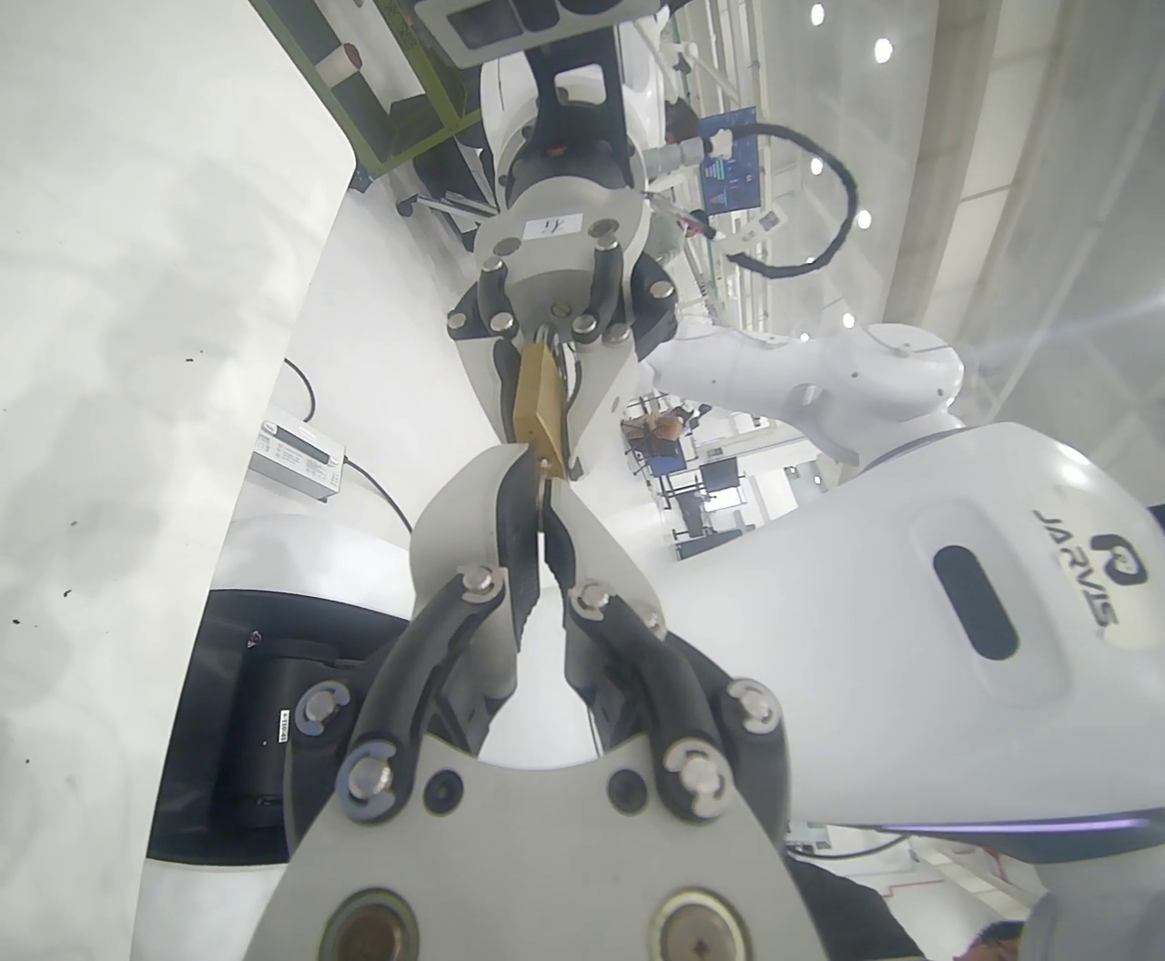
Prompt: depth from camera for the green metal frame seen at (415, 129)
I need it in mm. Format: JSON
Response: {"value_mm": 1431}

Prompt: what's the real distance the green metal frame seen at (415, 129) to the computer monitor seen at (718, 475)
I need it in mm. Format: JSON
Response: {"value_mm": 4868}

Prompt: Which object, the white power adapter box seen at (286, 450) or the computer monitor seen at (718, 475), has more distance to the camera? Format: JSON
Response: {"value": "computer monitor"}

